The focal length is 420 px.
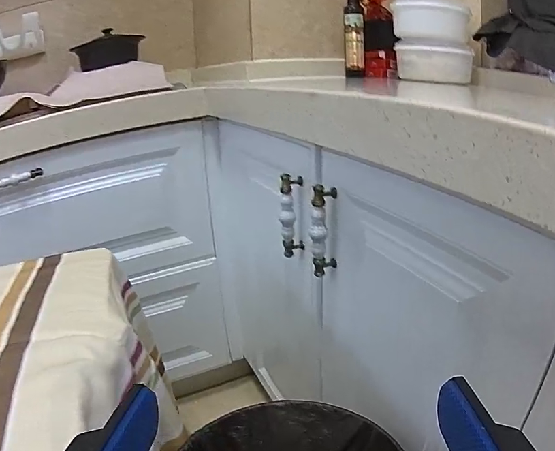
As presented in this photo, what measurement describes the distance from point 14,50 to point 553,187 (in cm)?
131.8

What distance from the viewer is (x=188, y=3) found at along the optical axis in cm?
122.6

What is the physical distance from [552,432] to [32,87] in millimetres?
1421

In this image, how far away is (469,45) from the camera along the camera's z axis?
777 mm

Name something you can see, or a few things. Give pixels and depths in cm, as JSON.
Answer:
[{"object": "speckled counter", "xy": [496, 142], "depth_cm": 23.3}]

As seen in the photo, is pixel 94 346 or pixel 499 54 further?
pixel 499 54

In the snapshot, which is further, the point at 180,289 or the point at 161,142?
the point at 180,289

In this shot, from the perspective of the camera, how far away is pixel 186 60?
1.292 metres

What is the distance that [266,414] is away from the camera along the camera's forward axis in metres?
0.470

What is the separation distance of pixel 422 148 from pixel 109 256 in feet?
1.291

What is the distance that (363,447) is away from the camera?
0.426 metres

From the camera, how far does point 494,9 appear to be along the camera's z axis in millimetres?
798

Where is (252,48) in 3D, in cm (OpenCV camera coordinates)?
(-5.7, -40.1, 88.3)

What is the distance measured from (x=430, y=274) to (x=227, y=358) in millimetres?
798

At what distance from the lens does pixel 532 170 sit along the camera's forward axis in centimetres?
21.2

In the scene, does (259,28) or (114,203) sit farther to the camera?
(259,28)

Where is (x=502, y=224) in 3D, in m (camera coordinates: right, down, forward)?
(0.163, -0.005, 0.274)

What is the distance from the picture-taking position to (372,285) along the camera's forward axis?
0.456 m
